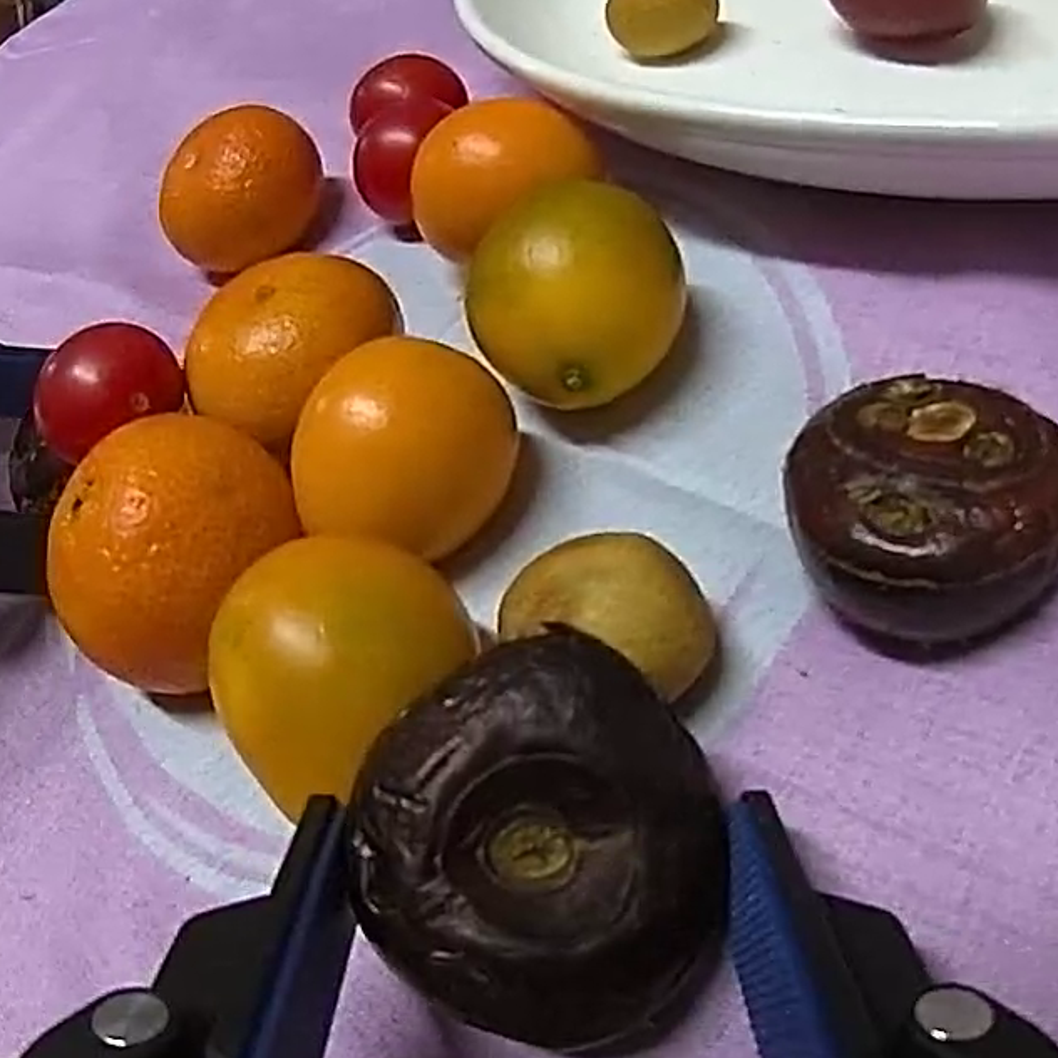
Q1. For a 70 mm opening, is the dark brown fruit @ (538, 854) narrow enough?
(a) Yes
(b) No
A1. a

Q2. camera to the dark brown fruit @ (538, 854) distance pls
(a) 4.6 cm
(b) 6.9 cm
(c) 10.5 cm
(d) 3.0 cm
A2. c

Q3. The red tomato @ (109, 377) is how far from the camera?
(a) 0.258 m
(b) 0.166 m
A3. b

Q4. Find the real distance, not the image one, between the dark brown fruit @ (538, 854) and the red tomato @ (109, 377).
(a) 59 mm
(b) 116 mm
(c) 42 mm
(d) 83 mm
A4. b

